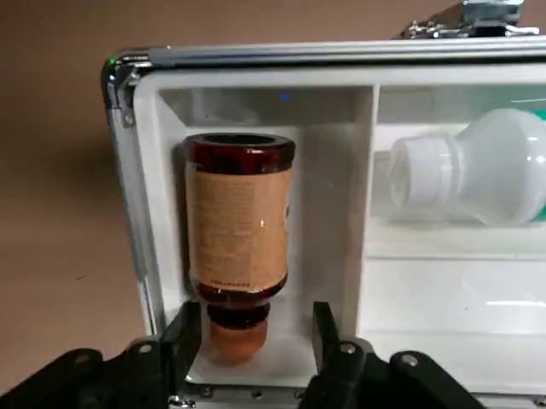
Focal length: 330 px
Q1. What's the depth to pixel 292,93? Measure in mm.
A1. 145

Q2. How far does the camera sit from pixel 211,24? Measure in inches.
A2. 8.3

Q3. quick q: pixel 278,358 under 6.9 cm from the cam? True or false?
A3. false

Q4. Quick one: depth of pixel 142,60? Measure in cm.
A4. 11.0

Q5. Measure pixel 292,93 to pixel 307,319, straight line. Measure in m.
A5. 0.119

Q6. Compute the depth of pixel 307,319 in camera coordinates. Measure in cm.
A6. 18.2

